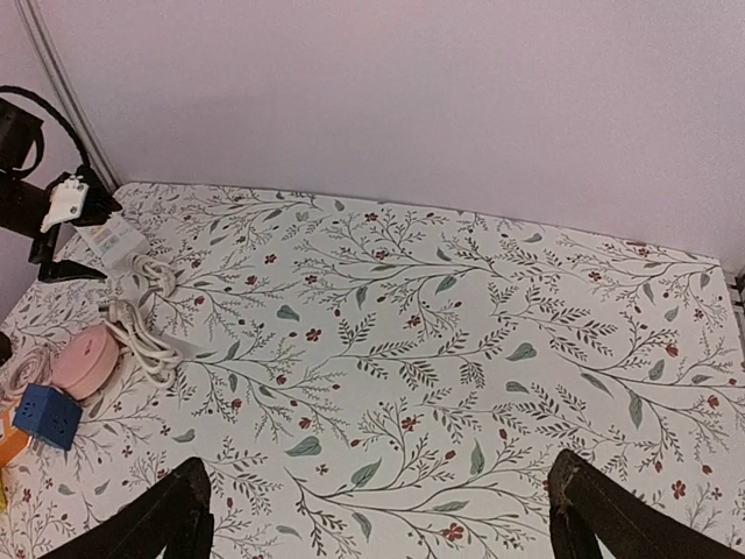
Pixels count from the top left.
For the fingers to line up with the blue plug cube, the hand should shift 0.365 metres left.
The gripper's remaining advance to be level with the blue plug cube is 0.168 metres.
